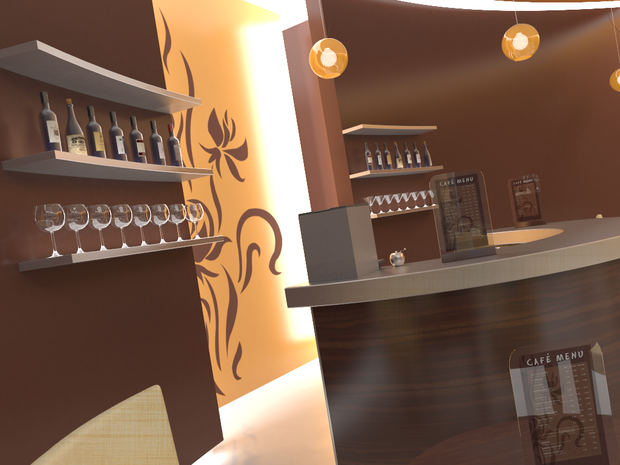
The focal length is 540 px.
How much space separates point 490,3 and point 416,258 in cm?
359

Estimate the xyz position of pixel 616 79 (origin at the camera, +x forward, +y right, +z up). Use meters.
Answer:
(6.85, 3.91, 1.96)

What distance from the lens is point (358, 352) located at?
245 cm

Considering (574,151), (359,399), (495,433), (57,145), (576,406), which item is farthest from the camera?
(574,151)

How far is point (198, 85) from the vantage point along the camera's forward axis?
4.83 metres

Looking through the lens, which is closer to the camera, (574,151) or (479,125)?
(479,125)

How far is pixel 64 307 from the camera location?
2423 millimetres

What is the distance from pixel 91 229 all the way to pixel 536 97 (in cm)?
634

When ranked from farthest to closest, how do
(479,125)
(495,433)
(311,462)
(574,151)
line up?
(574,151) > (479,125) > (311,462) > (495,433)

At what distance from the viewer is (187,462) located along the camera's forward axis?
3.14 m

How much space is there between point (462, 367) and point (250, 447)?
1.82m

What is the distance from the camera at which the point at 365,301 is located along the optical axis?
7.77 feet

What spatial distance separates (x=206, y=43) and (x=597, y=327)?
159 inches

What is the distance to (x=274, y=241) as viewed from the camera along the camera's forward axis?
5.41 meters

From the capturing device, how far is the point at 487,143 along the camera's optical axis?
676cm

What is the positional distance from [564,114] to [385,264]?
3.76 metres

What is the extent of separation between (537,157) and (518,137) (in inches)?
16.0

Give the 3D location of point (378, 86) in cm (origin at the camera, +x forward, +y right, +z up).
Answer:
(579, 74, 158)

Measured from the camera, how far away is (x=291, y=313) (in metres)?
5.48

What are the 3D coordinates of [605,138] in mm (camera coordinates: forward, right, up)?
(7509, 4136, 1308)

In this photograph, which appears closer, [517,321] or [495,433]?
[495,433]

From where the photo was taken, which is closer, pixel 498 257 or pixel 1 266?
pixel 1 266

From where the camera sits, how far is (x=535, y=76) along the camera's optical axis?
7.18 meters
